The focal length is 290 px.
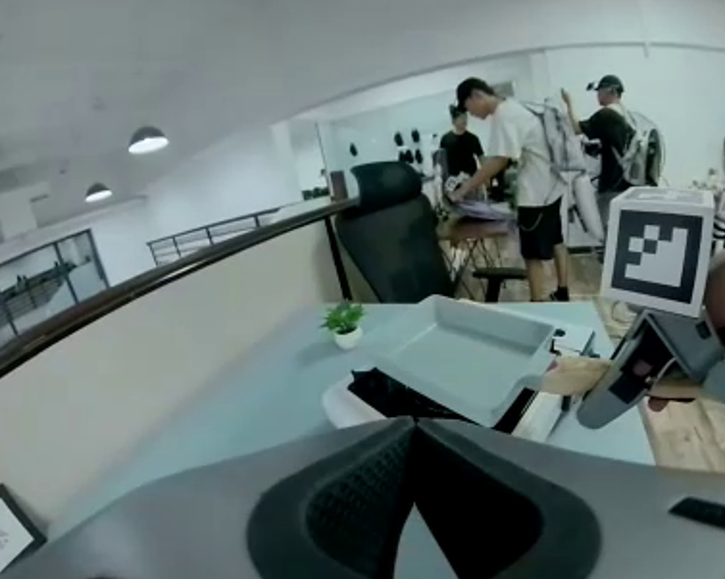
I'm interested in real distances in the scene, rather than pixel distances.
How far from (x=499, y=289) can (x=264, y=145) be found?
404.1 centimetres

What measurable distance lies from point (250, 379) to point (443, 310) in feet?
1.484

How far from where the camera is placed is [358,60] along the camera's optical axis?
270.9 centimetres

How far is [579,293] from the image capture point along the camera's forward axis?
192.3 centimetres

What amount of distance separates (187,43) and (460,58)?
335.6cm

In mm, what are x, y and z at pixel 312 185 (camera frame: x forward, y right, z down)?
(5082, -929, -1857)

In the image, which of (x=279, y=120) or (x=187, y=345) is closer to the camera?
(x=187, y=345)

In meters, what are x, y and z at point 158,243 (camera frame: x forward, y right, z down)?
(6.254, -4.801, -1.022)

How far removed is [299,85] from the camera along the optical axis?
10.226 ft

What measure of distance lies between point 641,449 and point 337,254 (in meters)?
1.031

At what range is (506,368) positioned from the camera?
306 mm

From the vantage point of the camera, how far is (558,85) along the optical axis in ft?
6.717

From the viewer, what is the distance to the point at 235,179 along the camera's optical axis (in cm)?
447.3

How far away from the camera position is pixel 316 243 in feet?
3.295

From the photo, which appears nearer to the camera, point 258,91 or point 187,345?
point 187,345

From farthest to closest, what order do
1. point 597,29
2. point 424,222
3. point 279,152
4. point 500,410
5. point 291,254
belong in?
point 279,152, point 597,29, point 424,222, point 291,254, point 500,410

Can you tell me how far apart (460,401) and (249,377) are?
1.708ft

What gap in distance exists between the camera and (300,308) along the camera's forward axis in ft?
3.092

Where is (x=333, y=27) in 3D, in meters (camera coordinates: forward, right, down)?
(2.594, -0.432, -2.906)

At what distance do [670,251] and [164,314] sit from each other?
75.7 centimetres

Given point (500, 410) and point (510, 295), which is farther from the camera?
point (510, 295)

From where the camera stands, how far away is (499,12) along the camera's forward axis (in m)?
1.907

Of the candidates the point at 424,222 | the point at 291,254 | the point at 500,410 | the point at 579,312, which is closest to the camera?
the point at 500,410
